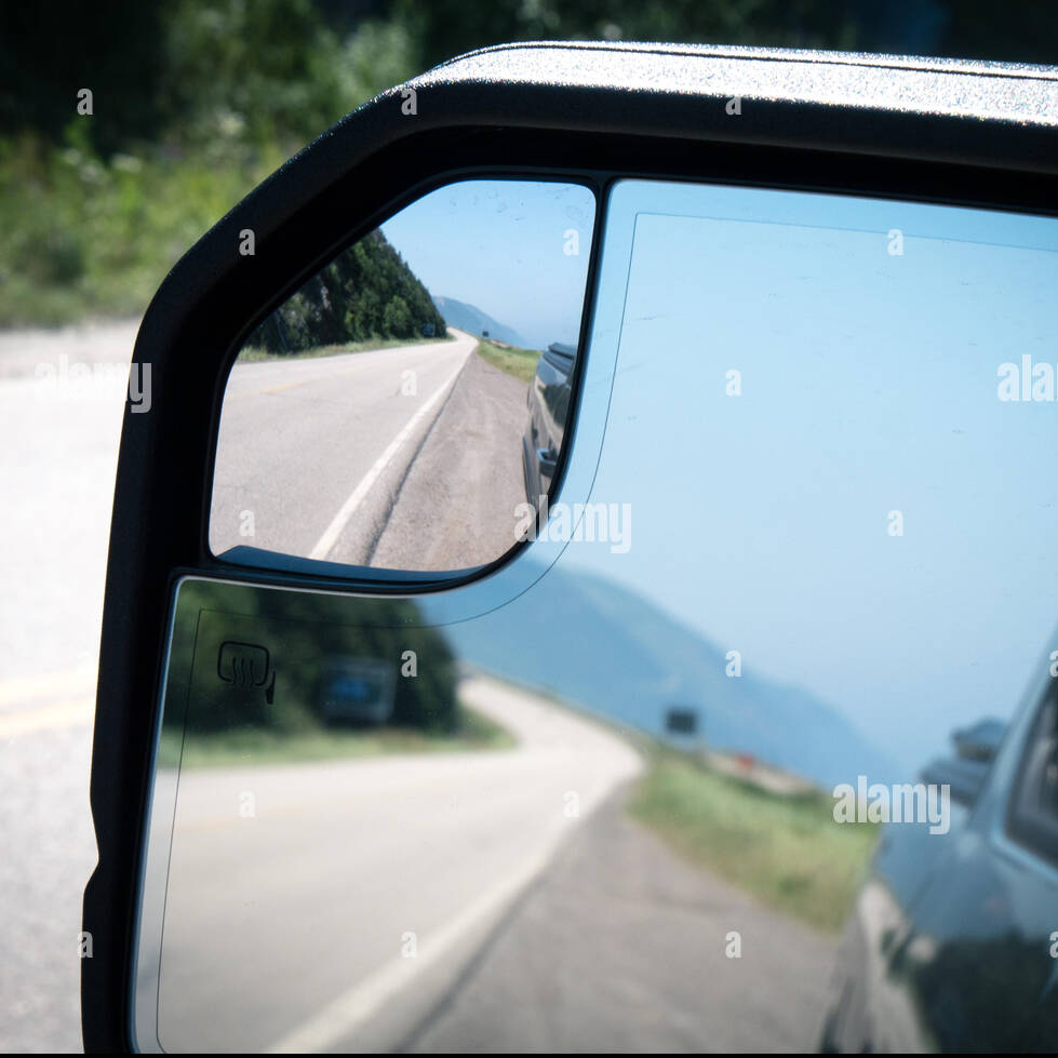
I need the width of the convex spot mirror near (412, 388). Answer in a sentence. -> The true width of the convex spot mirror near (412, 388) is 6.1 cm.
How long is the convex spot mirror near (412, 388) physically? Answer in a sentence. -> At full length, the convex spot mirror near (412, 388) measures close to 9.3 cm.
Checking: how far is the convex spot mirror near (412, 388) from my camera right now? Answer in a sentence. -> The convex spot mirror near (412, 388) is at a depth of 35.4 cm.
